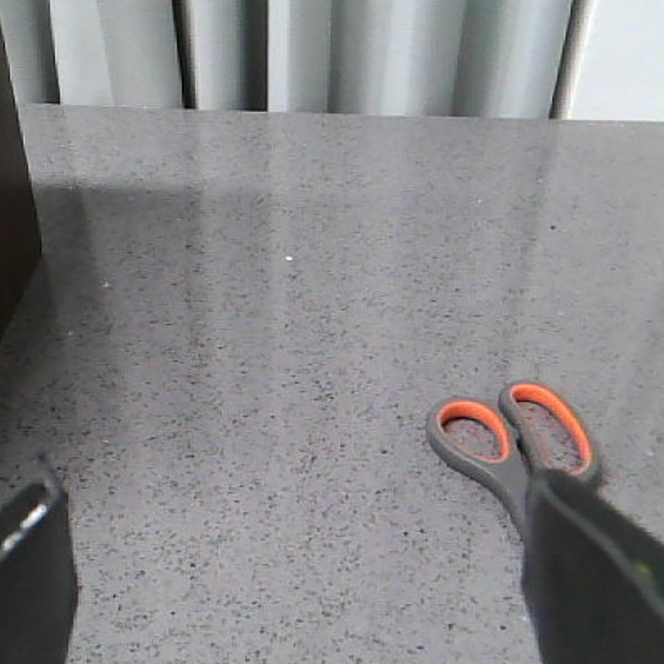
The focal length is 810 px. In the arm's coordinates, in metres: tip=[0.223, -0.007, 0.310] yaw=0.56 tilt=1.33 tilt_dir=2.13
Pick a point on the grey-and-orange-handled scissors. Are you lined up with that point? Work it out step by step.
Grey-and-orange-handled scissors: at (504, 472)
Going straight down, the gripper lands: below the picture
Gap right in the picture ≈ 0.094 m
Gap up in the picture ≈ 0.189 m
Picture right, in the arm's axes = (cos(yaw), sin(yaw)) = (cos(0.56), sin(0.56)) = (0.847, 0.531)
Picture up, in the arm's axes = (-sin(yaw), cos(yaw)) = (-0.531, 0.847)
Move = gap right · picture right + gap up · picture up = 0.094 · (0.847, 0.531) + 0.189 · (-0.531, 0.847) = (-0.021, 0.210) m
Goal = tip + move = (0.223, -0.007) + (-0.021, 0.210) = (0.202, 0.203) m
Distance to move = √((-0.021)² + 0.210²) = 0.211 m
Lined up (within 0.02 m)? 0.211 ≥ 0.02, so no
